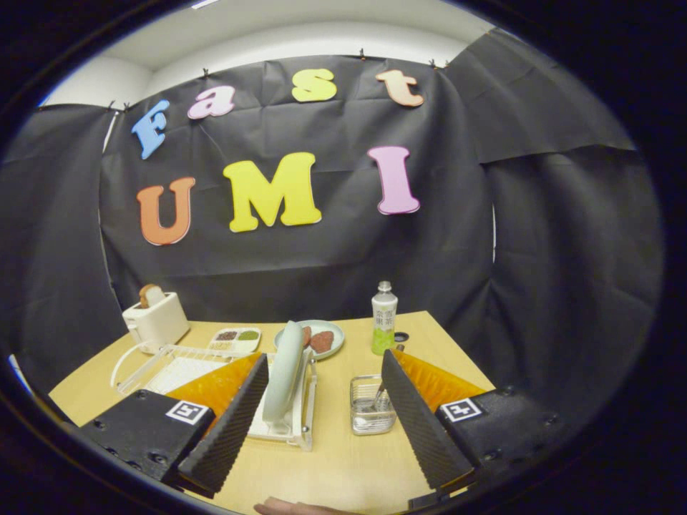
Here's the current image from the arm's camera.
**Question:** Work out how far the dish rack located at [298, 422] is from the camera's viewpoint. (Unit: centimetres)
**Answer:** 22.9 centimetres.

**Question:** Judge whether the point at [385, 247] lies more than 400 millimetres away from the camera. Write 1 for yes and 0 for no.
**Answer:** 1

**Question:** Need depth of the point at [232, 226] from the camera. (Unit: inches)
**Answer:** 30.3 inches.

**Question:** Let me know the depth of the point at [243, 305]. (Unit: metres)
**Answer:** 0.820 metres.

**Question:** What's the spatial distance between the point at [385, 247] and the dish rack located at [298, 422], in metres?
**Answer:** 0.704 metres.

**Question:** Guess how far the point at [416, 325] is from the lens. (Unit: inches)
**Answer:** 26.8 inches.

